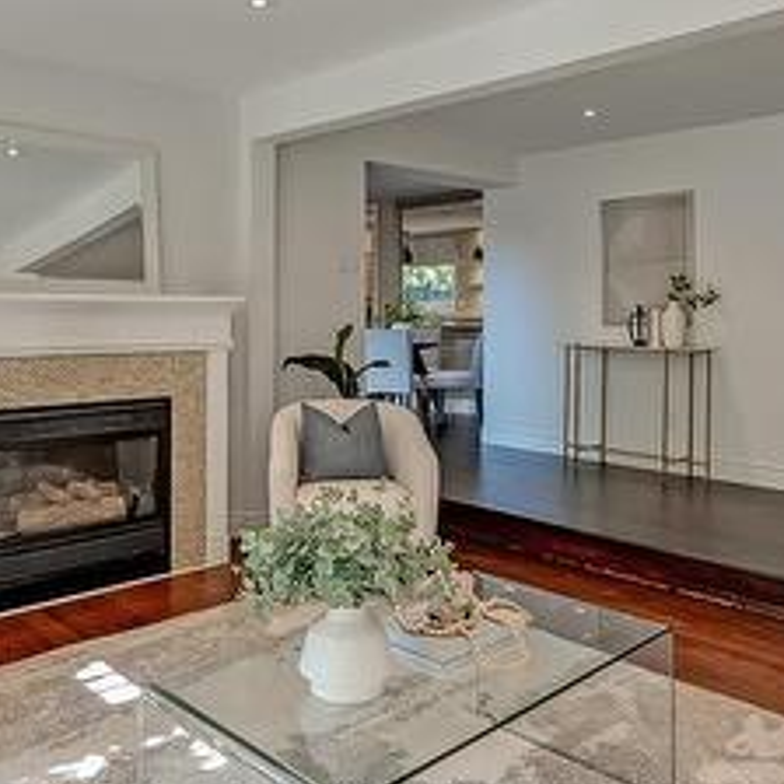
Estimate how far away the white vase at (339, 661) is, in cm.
209.4
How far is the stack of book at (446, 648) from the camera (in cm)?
237.7
